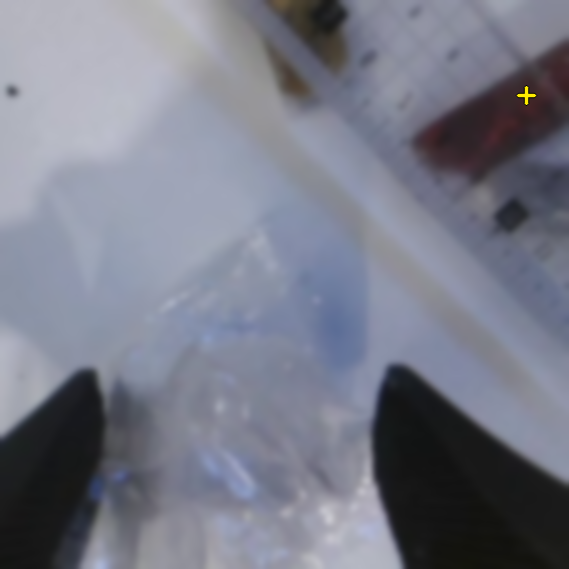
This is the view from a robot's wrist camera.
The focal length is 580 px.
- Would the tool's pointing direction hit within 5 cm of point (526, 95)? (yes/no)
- No
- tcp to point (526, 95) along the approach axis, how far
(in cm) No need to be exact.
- Point (526, 95): 1 cm.
